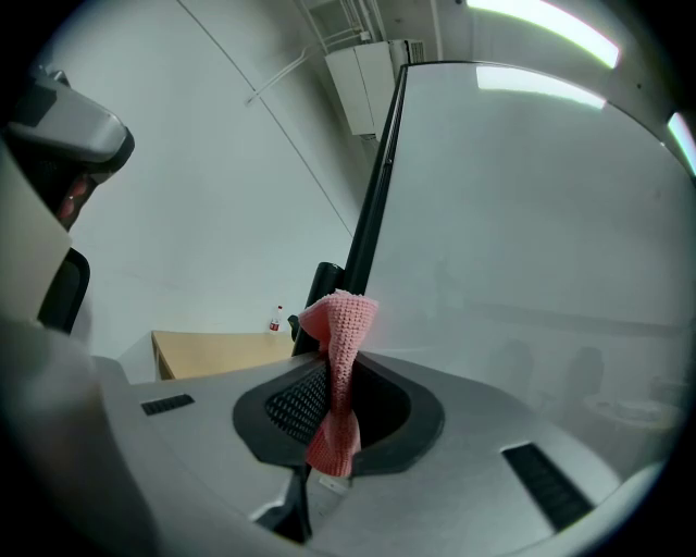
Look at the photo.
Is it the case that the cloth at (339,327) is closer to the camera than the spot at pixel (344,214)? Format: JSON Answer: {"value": true}
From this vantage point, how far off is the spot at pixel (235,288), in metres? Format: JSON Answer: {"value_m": 0.858}
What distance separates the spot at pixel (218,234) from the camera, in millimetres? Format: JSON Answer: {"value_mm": 712}
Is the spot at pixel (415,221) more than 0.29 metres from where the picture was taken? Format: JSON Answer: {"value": false}
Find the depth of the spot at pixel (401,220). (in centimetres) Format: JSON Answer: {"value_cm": 12.6}
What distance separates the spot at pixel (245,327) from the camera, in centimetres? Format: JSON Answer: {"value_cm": 94.9}
